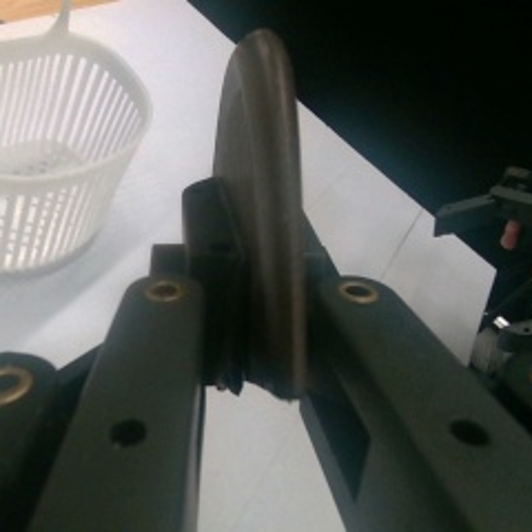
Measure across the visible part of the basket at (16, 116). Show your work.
True span ≈ 12.5 cm
Edges: (14, 41), (14, 269)
Span in the image = 269 − 41 = 228 px
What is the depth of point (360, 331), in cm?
7.1
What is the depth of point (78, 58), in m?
0.296
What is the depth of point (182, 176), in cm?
40.3
